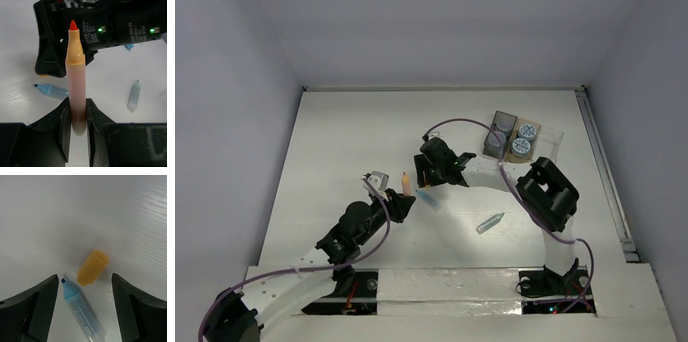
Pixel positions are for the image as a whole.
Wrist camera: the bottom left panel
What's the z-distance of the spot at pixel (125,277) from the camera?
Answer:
166 mm, roughly.
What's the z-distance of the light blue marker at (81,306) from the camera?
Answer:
183 mm, roughly.
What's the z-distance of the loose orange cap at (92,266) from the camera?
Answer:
163 mm, roughly.
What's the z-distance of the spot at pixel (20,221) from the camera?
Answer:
196 mm, roughly.
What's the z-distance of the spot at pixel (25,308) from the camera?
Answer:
75 mm, roughly.
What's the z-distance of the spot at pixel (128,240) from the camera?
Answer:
157 mm, roughly.
